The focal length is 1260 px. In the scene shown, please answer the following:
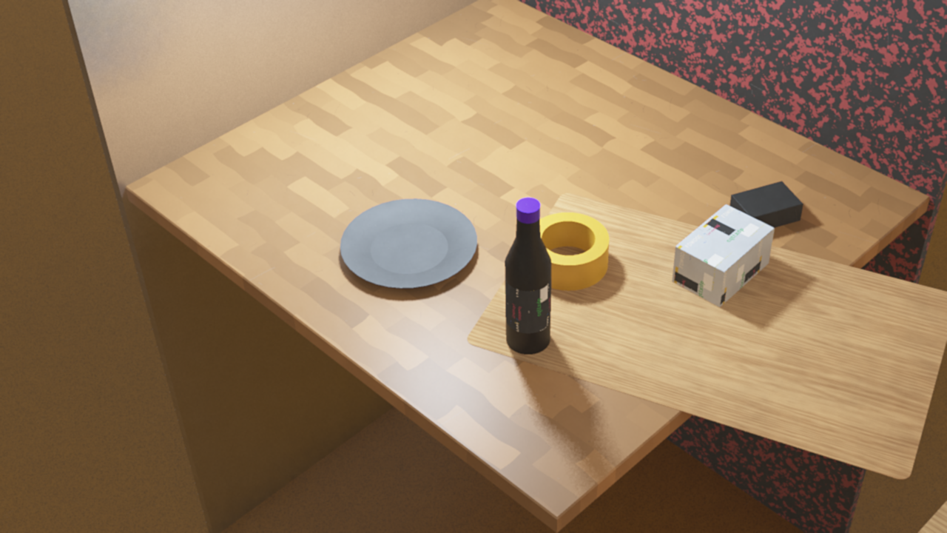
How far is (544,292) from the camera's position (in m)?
1.61

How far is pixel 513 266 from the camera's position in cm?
158.8

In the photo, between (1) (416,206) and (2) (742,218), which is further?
(1) (416,206)

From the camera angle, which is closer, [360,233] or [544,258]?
[544,258]

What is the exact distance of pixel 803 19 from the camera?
75.21 inches

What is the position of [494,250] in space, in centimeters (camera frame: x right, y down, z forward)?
(3.1, -2.3, 183.7)

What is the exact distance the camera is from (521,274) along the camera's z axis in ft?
5.20

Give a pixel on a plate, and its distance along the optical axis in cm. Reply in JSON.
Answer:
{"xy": [408, 243], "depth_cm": 184.9}

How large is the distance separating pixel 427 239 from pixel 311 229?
0.583 feet

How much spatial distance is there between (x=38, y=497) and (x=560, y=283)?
4.744ft

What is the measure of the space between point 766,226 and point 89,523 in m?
1.58

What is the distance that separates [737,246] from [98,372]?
68.46 inches

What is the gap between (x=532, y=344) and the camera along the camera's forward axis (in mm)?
1665

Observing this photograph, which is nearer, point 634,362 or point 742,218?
point 634,362

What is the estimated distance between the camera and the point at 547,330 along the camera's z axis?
5.470 feet

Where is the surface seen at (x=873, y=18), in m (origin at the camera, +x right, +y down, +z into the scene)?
(0.576, -0.357, 1.819)

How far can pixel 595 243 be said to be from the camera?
176.8 centimetres

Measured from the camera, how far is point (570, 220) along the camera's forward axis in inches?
71.19
